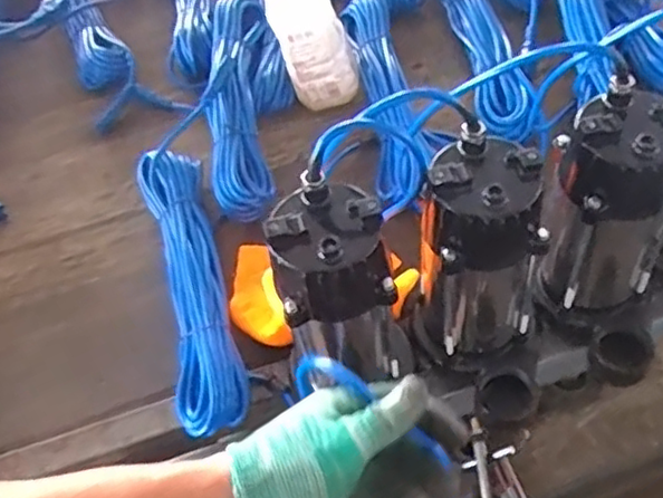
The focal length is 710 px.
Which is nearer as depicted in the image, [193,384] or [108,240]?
[193,384]

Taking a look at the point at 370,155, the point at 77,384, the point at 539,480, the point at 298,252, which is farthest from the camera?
the point at 370,155

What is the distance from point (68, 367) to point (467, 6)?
0.673 m

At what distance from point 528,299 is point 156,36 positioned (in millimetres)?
643

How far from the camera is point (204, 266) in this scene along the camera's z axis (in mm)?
722

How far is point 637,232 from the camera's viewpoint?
608 millimetres

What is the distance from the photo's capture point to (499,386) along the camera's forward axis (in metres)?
0.671

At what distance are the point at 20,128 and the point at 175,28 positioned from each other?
237 mm

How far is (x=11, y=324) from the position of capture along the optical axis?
779 millimetres

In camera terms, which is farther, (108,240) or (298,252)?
(108,240)

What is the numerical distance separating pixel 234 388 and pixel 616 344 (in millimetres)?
359

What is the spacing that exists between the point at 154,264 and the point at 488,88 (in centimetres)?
43.1

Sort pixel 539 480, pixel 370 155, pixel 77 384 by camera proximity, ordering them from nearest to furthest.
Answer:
pixel 539 480 → pixel 77 384 → pixel 370 155

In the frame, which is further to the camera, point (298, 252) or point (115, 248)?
point (115, 248)

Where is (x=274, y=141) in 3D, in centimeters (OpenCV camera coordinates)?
(-7.3, -13.6, 91.5)

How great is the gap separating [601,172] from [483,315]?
178 millimetres

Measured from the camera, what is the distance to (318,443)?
39.2 centimetres

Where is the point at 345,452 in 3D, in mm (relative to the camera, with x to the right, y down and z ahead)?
(8, 114, 395)

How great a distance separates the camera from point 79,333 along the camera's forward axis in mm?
776

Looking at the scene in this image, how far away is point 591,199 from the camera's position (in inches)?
21.67

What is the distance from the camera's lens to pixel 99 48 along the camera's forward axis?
0.939 meters

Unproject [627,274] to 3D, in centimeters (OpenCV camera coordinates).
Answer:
(27.3, 2.3, 64.8)

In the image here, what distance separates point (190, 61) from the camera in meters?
0.926
